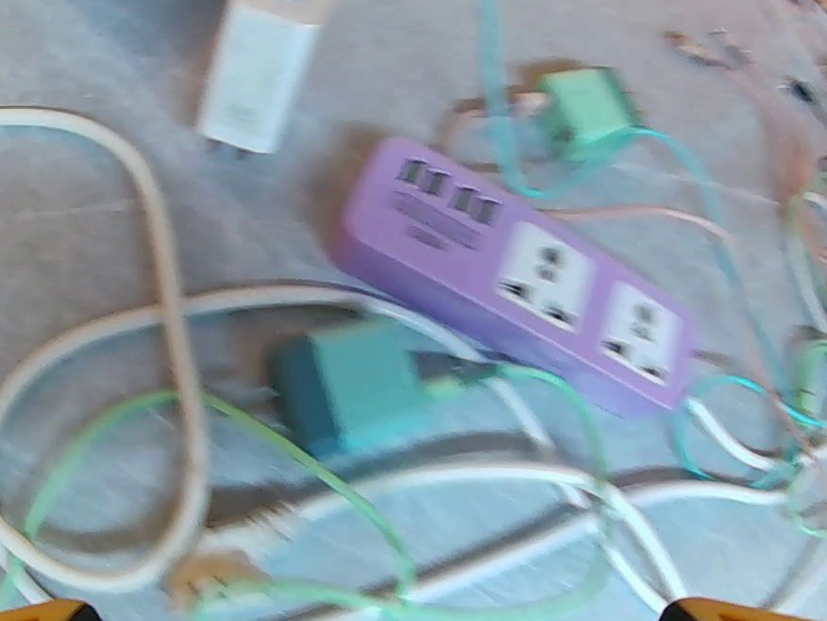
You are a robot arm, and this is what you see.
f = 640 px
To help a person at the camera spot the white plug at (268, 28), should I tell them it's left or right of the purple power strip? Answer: Left.
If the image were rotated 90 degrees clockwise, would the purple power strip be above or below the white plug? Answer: Below.
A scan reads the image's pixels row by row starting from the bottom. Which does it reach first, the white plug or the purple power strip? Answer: The purple power strip.
